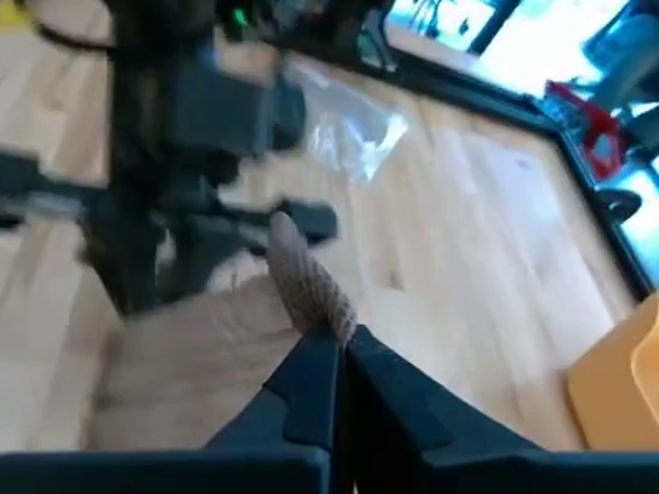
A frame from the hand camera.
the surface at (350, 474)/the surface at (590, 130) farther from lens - The surface at (590, 130).
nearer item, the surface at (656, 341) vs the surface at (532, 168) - The surface at (656, 341).
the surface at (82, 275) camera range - 33.8 cm.
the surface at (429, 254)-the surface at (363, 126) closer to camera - The surface at (429, 254).
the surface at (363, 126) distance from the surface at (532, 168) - 25.8 cm.
